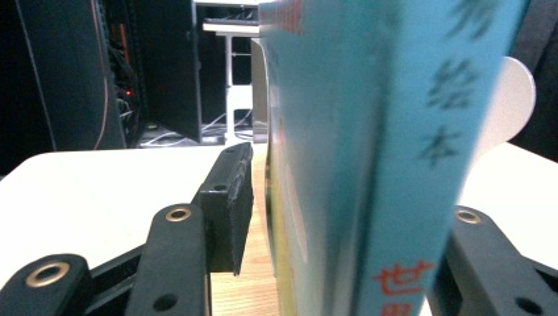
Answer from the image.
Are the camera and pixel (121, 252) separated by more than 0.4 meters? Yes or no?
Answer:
No.
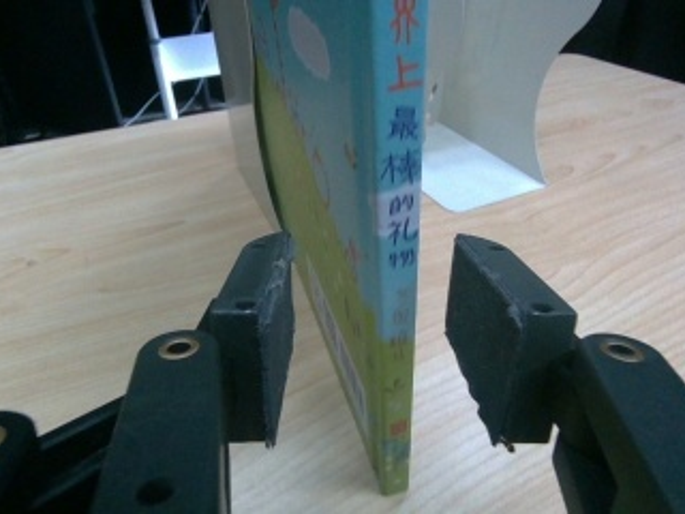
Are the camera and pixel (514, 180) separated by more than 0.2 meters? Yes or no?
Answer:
Yes.
